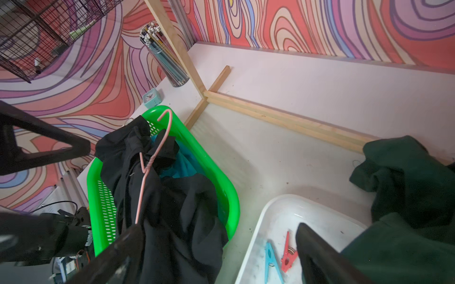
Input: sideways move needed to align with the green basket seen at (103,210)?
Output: About 26 cm to the left.
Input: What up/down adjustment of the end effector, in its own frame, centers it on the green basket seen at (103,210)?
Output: The gripper should go 19 cm down.
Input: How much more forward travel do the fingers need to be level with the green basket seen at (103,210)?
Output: Something like 19 cm.
